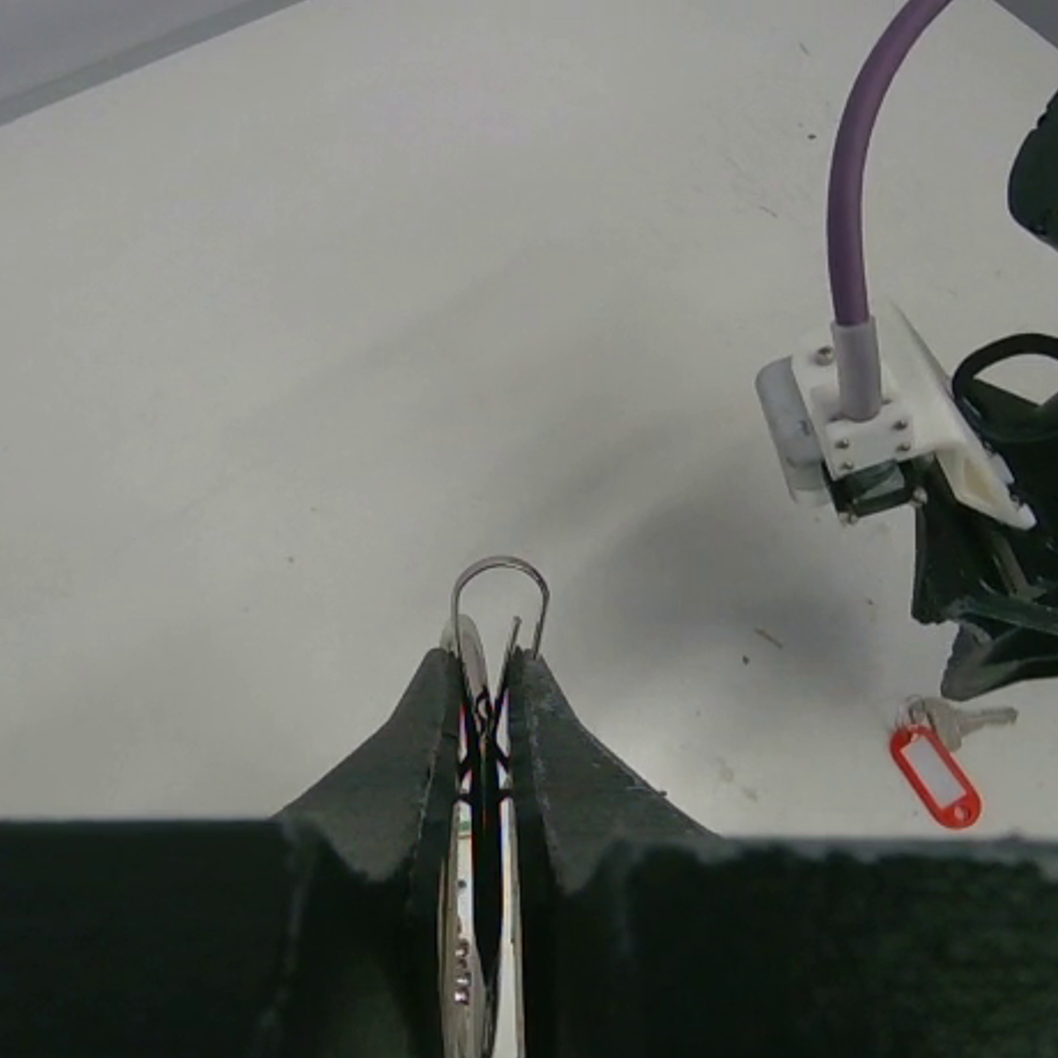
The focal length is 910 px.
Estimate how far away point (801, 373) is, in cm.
25.5
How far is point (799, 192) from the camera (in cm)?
53.4
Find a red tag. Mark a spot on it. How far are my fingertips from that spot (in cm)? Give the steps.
Where the fingertips would meet: at (496, 668), depth ≈ 14.9 cm
Red tag: at (916, 746), depth ≈ 40.4 cm
Ahead = object depth − fingertip depth = 40.4 − 14.9 = 25.5 cm
Right of the fingertips ≈ 19.0 cm
Down from the fingertips ≈ 6.6 cm
Straight-line distance = √(ahead² + right² + down²) = √(25.5² + 19.0² + 6.6²) = 32.5 cm
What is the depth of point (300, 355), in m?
0.448
